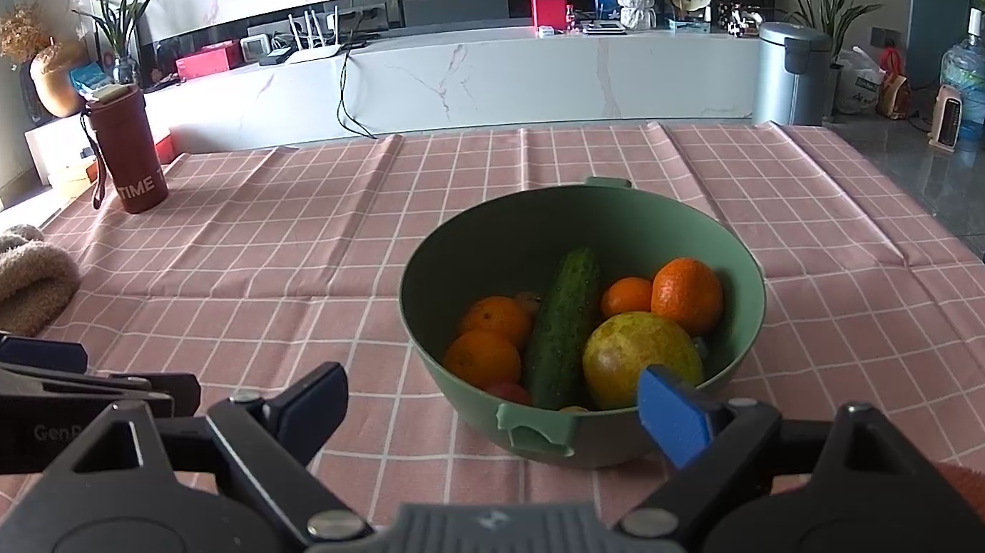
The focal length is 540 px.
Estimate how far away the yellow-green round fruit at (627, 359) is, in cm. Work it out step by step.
Physical span ≈ 5.7 cm
Opposite edges: (584, 374), (690, 338)
Span in the image = √((690 − 584)² + (374 − 338)²) = 112 px
Depth = focal length × physical span / span in the image = 540 × 5.7 / 112 = 27.5 cm
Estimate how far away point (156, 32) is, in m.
1.84
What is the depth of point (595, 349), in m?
0.27
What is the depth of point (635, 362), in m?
0.25
